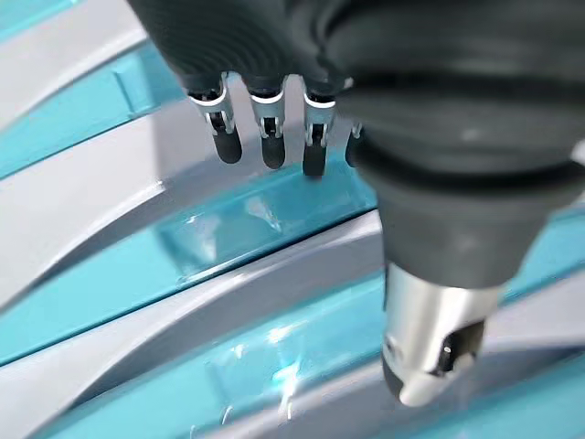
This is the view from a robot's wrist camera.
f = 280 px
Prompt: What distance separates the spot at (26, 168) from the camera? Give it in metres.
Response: 0.165 m

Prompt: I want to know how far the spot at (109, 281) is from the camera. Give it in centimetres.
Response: 14.7 cm

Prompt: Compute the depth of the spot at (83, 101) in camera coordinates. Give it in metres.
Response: 0.170 m

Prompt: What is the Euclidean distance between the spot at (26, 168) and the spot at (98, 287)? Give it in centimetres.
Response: 8.7 cm

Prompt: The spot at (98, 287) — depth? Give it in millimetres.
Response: 146 mm

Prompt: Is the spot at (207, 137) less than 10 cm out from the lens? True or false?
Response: False

